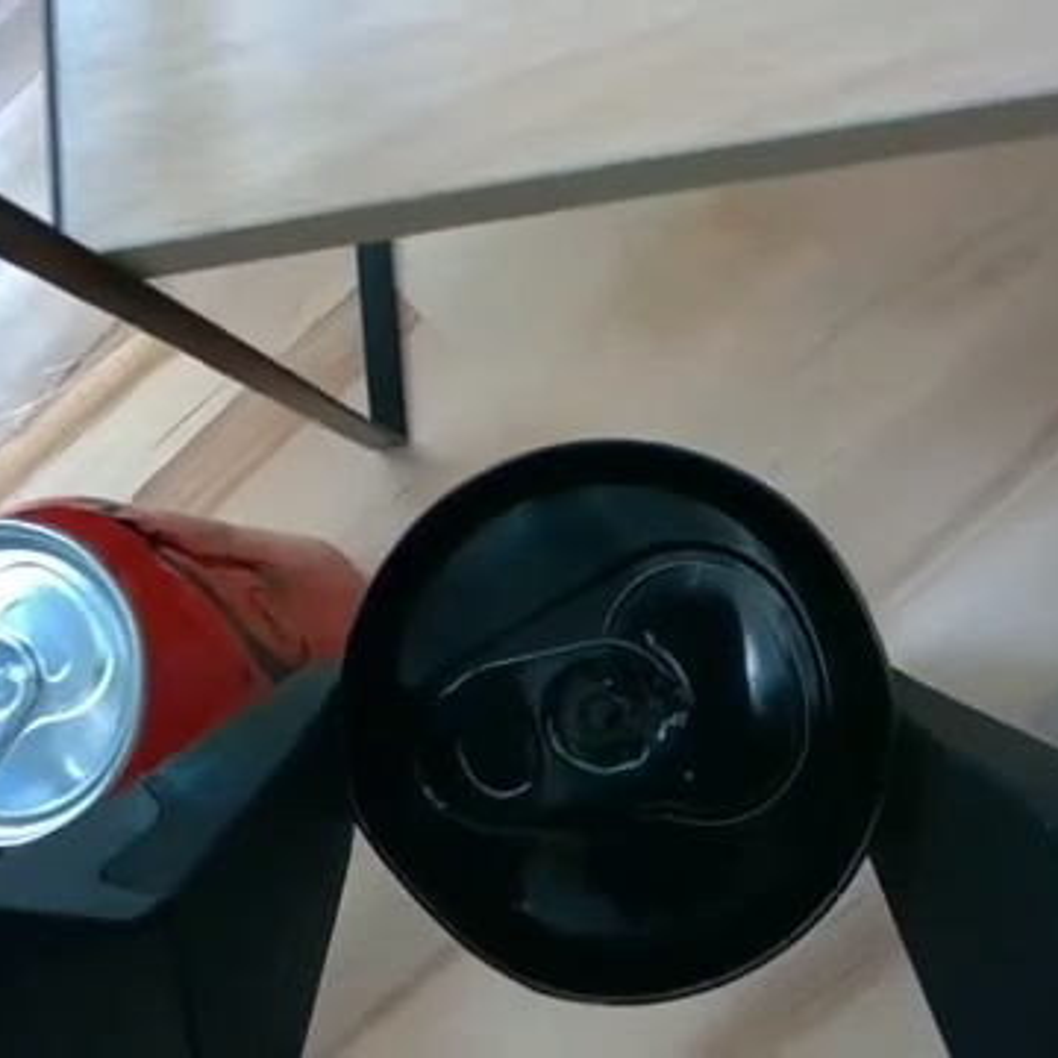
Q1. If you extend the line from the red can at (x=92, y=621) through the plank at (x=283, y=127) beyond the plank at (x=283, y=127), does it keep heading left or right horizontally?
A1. right

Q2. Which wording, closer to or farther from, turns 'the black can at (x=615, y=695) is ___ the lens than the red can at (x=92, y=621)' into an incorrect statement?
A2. farther from

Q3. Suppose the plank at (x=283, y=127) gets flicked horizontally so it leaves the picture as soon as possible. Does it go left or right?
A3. left

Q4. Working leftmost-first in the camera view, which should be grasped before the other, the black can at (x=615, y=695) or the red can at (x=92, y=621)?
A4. the red can

